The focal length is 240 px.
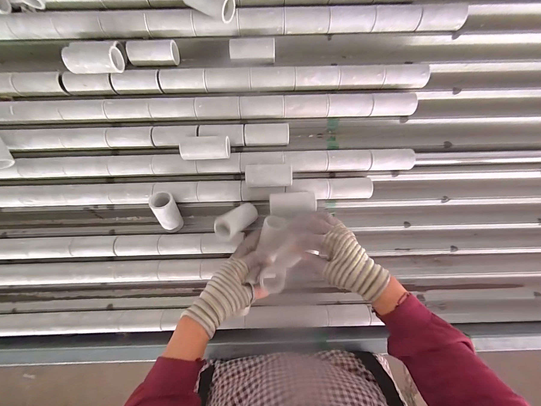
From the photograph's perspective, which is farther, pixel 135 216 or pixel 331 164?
pixel 135 216

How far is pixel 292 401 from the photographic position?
31.4cm

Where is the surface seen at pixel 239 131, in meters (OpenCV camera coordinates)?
(-0.057, -0.134, 0.444)

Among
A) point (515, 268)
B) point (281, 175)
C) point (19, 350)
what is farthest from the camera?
point (515, 268)

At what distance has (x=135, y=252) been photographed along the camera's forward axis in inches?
18.07

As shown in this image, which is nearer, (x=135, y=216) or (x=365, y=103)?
(x=365, y=103)

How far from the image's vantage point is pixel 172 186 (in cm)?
44.8

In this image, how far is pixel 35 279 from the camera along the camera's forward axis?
1.519 feet

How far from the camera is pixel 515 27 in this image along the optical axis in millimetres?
457

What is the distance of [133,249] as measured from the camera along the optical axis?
461mm

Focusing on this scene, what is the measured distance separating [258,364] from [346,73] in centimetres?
54.8

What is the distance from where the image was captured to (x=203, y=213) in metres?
0.504

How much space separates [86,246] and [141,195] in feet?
0.494

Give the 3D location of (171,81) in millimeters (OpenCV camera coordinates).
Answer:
(-181, -222, 432)

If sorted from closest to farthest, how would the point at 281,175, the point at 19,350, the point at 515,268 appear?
the point at 281,175, the point at 19,350, the point at 515,268

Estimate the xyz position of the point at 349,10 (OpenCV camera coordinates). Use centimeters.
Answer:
(14.2, -34.2, 41.7)

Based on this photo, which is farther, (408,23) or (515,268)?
(515,268)

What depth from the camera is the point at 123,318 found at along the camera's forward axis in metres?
0.496

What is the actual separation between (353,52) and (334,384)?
0.571 metres

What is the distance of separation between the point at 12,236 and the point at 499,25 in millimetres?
1045

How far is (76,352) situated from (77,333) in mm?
32

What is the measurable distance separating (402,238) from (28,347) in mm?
779

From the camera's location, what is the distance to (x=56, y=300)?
51.5 centimetres
